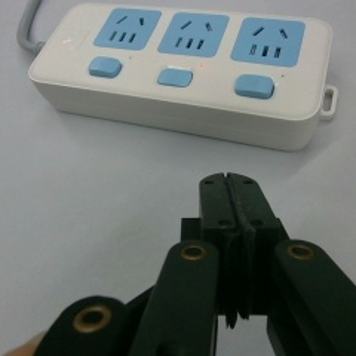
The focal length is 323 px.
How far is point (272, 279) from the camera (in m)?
0.07
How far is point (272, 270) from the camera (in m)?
0.07
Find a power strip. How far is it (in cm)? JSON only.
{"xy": [186, 68], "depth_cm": 17.2}
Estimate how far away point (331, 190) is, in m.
0.16
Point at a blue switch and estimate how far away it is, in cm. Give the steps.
Pixel: (255, 86)
Endpoints: (235, 83), (273, 89)
Span in pixels = √((273 - 235)² + (89 - 83)²) = 38 px
Physical span ≈ 1.9 cm
Depth = focal length · physical span / span in pixels = 323 · 1.9 / 38 = 16.1 cm
